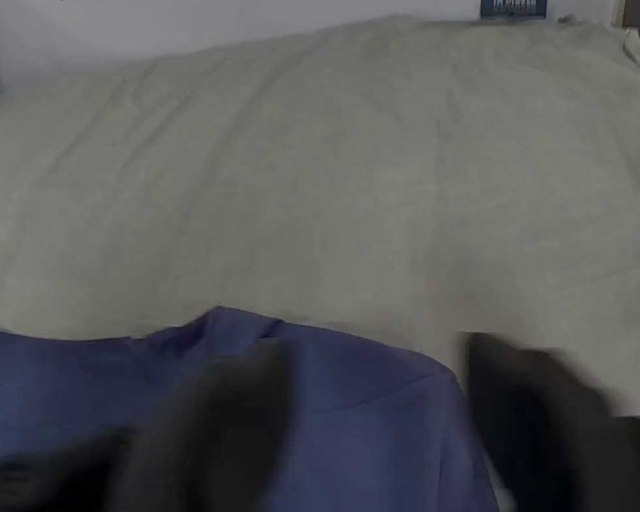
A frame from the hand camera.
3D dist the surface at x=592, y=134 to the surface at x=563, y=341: 27.4 centimetres
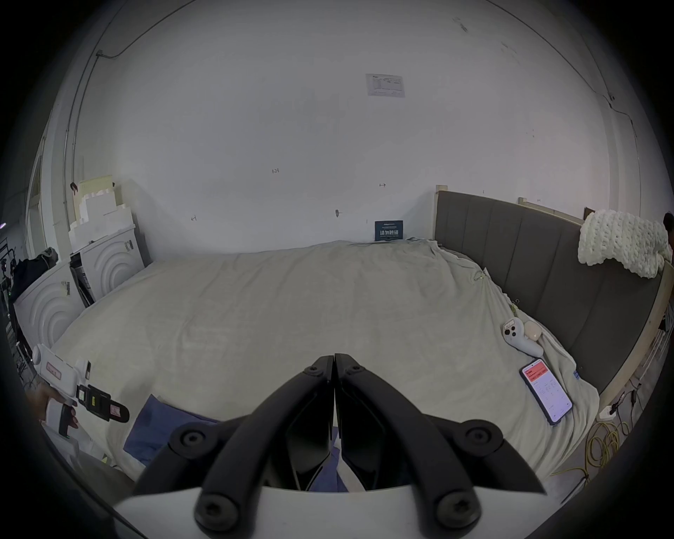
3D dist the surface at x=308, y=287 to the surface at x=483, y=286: 61.0 centimetres
